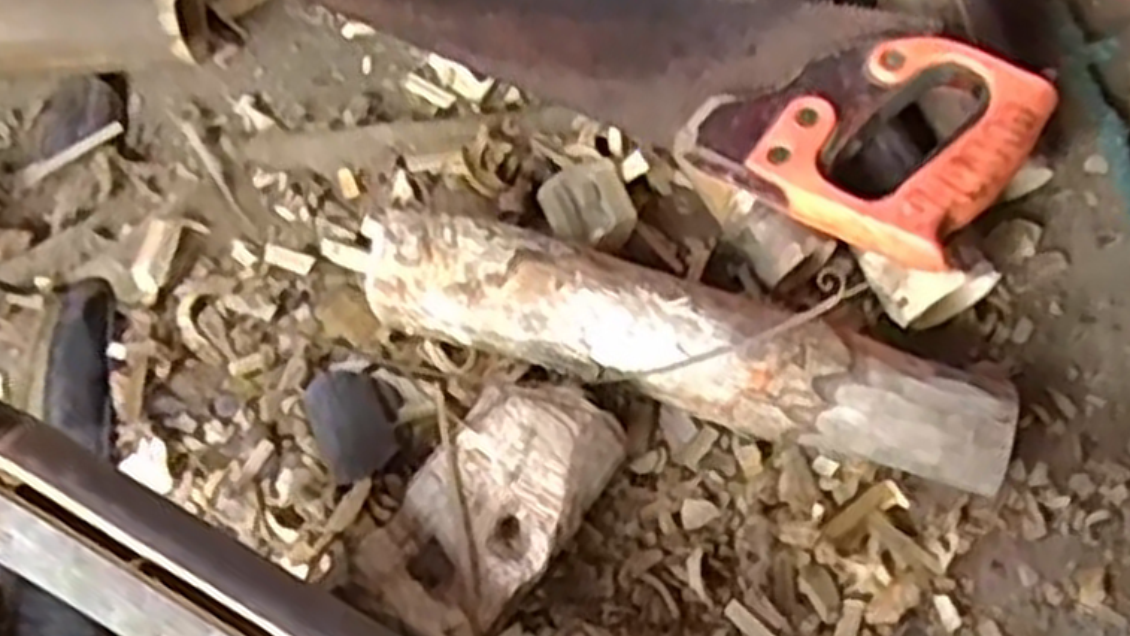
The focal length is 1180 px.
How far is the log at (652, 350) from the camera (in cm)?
58.1
